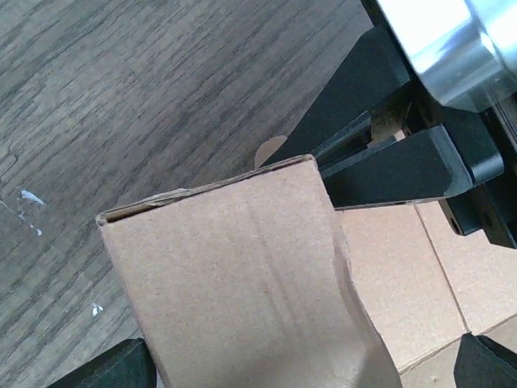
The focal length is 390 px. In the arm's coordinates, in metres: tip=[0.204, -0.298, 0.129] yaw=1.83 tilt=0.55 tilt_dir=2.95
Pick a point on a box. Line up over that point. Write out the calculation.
Box: at (246, 280)
Spot straight below the gripper: (303, 357)
Error right in the picture ≈ -0.014 m
Error up in the picture ≈ 0.019 m
Picture right, in the arm's axes = (cos(yaw), sin(yaw)) = (cos(1.83), sin(1.83)) = (-0.256, 0.967)
Picture up, in the arm's axes = (-sin(yaw), cos(yaw)) = (-0.967, -0.256)
Move = error right * picture right + error up * picture up = -0.014 * (-0.256, 0.967) + 0.019 * (-0.967, -0.256) = (-0.015, -0.018) m
Goal = tip + move = (0.204, -0.298) + (-0.015, -0.018) = (0.189, -0.316) m
Length of the move = sqrt((-0.015)^2 + (-0.018)^2) = 0.023 m
Lined up before moving (within 0.02 m)? 0.023 >= 0.02, so no
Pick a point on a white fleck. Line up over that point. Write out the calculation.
White fleck: at (26, 194)
Spot straight below the gripper: (303, 357)
Error right in the picture ≈ -0.109 m
Error up in the picture ≈ 0.054 m
Picture right, in the arm's axes = (cos(yaw), sin(yaw)) = (cos(1.83), sin(1.83)) = (-0.256, 0.967)
Picture up, in the arm's axes = (-sin(yaw), cos(yaw)) = (-0.967, -0.256)
Move = error right * picture right + error up * picture up = -0.109 * (-0.256, 0.967) + 0.054 * (-0.967, -0.256) = (-0.024, -0.119) m
Goal = tip + move = (0.204, -0.298) + (-0.024, -0.119) = (0.180, -0.417) m
Length of the move = sqrt((-0.024)^2 + (-0.119)^2) = 0.121 m
Lined up before moving (within 0.02 m)? 0.121 >= 0.02, so no
